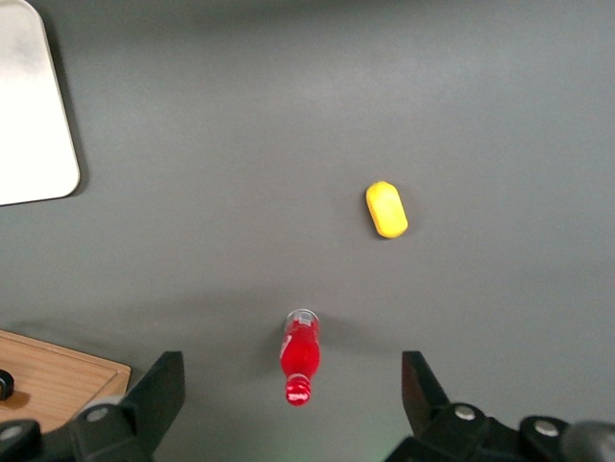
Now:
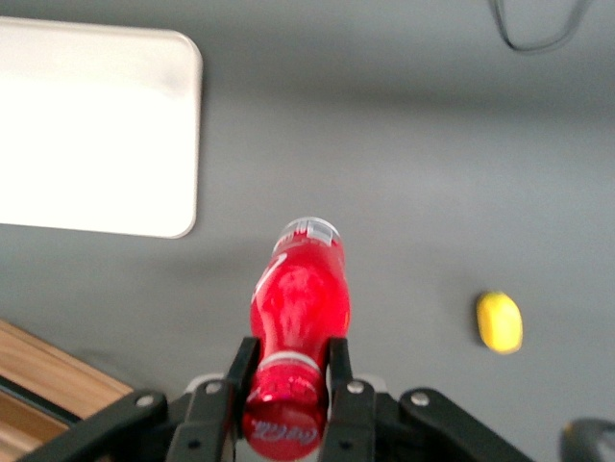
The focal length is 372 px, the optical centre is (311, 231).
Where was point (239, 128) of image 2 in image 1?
[99, 78]
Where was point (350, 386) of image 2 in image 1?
on the gripper
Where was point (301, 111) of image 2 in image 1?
[151, 48]
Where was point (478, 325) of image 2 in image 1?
[371, 219]
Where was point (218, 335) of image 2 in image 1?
[133, 279]
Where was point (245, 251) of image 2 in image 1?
[136, 195]
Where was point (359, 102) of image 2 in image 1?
[204, 27]
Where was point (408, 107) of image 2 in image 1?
[251, 21]
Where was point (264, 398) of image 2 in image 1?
moved
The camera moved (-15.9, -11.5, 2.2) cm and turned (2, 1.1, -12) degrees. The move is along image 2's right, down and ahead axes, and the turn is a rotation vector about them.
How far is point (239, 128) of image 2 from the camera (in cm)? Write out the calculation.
In image 1: (99, 78)
Lens distortion: small
Corrected for the turn = (99, 78) rotated by (-2, -1.1, 12) degrees = (128, 50)
Parallax in x = 128 - 239 = -111 px
Pixels from centre = 128 - 311 = -183 px
Depth = (focal length * move right - pixels from centre * move ahead) / parallax = (372 * (-15.9) - (-183) * 2.2) / (-111) = (-5914.8 - (-402.6)) / (-111) = -5512.2 / (-111) = 49.7 cm
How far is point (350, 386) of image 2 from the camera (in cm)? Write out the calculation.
In image 1: it moves with the camera, so can't triangulate
Estimated depth ≈ 10.7 cm
